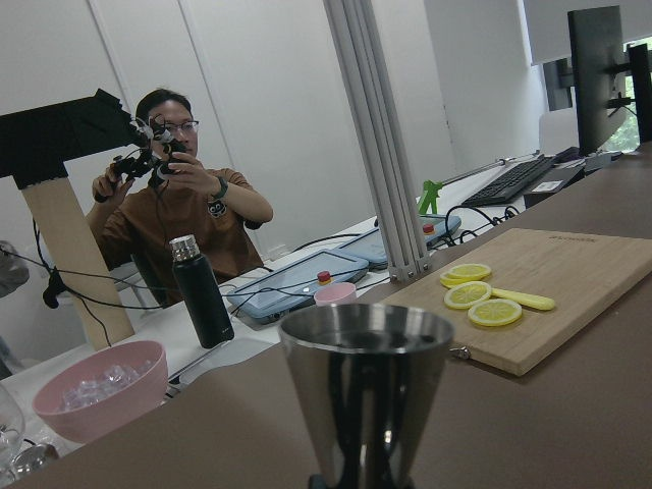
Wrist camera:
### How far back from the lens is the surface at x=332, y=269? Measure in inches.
Approx. 43.5 inches.

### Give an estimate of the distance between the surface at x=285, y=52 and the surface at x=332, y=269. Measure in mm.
Approx. 2064 millimetres.

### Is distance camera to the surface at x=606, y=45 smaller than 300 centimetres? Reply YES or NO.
YES.

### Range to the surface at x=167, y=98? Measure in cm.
Approx. 152.8 centimetres.

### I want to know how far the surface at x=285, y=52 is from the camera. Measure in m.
Approx. 2.772 metres.

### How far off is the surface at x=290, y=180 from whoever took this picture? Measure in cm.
Approx. 286.4 centimetres.

